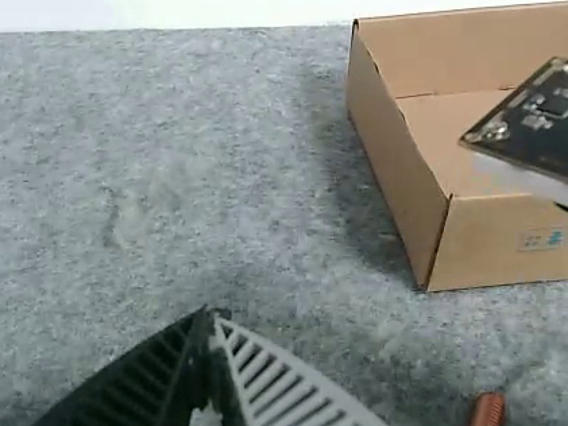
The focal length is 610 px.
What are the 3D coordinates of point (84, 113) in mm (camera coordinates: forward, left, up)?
(357, 119, 59)

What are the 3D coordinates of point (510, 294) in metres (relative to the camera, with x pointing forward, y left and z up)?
(0.253, -0.092, -0.033)

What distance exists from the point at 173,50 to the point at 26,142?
0.126 meters

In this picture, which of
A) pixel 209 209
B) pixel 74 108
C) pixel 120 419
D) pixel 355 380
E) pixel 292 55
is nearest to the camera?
pixel 120 419

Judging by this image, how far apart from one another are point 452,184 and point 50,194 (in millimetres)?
201

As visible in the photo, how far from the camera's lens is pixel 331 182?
1.010 ft

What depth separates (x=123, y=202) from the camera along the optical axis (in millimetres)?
297

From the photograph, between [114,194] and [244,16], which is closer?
[114,194]

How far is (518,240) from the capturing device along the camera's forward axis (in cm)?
23.5

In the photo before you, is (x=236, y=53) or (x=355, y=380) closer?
(x=355, y=380)

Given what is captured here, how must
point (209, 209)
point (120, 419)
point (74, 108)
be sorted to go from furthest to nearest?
1. point (74, 108)
2. point (209, 209)
3. point (120, 419)

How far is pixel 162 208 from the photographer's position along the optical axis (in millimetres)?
294

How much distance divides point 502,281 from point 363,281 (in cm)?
5.5

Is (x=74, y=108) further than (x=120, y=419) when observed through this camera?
Yes

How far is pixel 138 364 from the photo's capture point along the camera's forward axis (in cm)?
10.9

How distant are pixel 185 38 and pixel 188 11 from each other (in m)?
0.021

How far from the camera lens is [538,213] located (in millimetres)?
227

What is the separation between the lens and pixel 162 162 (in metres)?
0.321

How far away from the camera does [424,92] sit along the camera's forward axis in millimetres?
359

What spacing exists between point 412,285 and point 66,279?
148 millimetres

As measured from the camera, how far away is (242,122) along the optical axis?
1.144 feet

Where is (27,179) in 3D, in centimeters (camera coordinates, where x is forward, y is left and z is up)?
(31.1, 13.4, 1.7)

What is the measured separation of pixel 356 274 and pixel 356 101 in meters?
0.113
